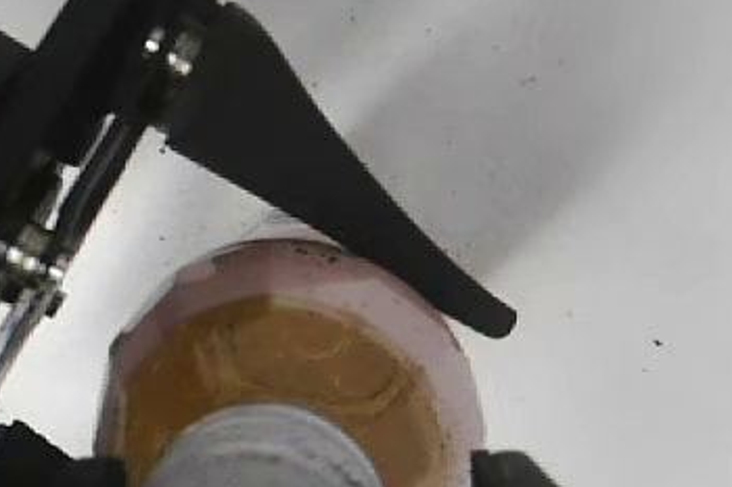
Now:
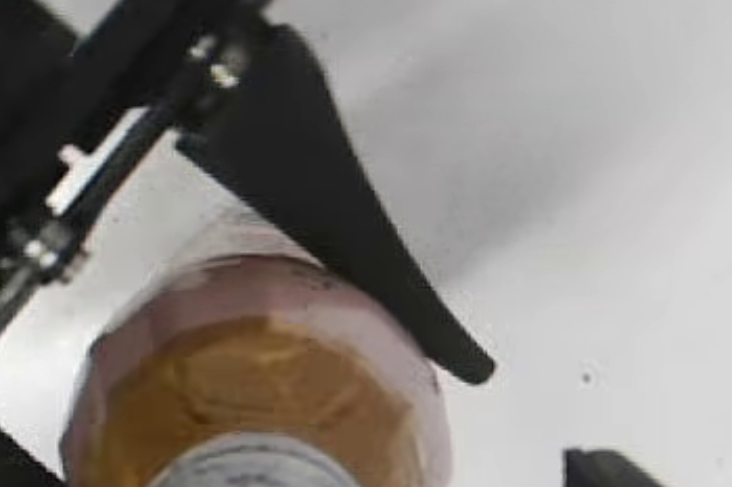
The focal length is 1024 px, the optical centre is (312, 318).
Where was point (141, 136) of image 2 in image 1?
[122, 140]
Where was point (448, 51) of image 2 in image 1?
[468, 24]
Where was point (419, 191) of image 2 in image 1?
[456, 169]
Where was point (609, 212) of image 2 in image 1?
[657, 163]
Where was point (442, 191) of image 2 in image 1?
[480, 166]
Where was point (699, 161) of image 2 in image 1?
out of view
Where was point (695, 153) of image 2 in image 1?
out of view
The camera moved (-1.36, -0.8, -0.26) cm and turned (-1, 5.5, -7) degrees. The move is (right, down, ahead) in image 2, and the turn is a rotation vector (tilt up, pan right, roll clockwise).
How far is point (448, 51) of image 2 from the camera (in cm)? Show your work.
In image 1: (468, 24)
Lens distortion: small
Corrected for the turn = (468, 24) rotated by (1, -5.5, 7) degrees = (405, 23)
Disparity in x = 405 - 448 = -43 px
Pixels from centre = 405 - 312 = 93 px
Depth = (focal length × move right - pixels from centre × move ahead) / disparity = (1024 × (-1.36) - 93 × (-0.26)) / (-43) = (-1392.64 - (-24.18)) / (-43) = -1368.46 / (-43) = 31.8 cm
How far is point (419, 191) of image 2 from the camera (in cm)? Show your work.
In image 1: (456, 169)
Lens distortion: small
Corrected for the turn = (456, 169) rotated by (1, -5.5, 7) degrees = (375, 165)
Disparity in x = 375 - 419 = -44 px
Pixels from centre = 375 - 312 = 63 px
Depth = (focal length × move right - pixels from centre × move ahead) / disparity = (1024 × (-1.36) - 63 × (-0.26)) / (-44) = (-1392.64 - (-16.38)) / (-44) = -1376.26 / (-44) = 31.3 cm
